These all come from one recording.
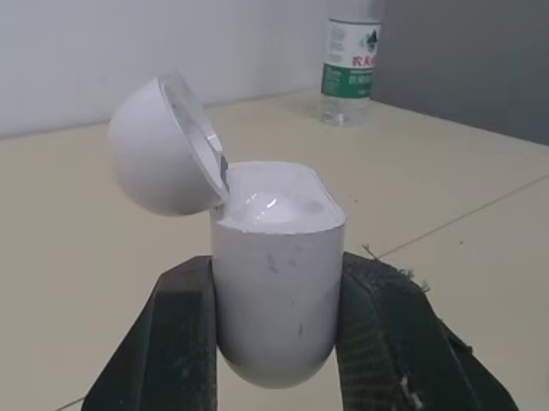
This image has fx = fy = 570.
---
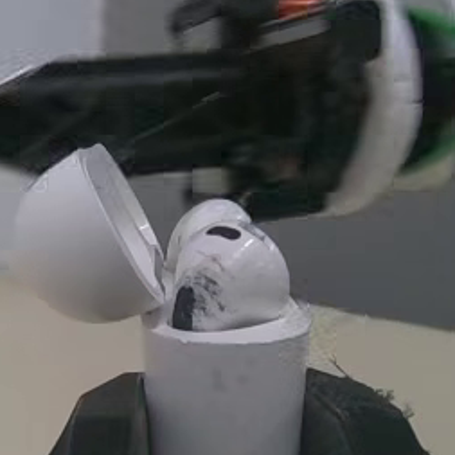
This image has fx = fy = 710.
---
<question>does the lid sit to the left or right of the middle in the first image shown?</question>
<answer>left</answer>
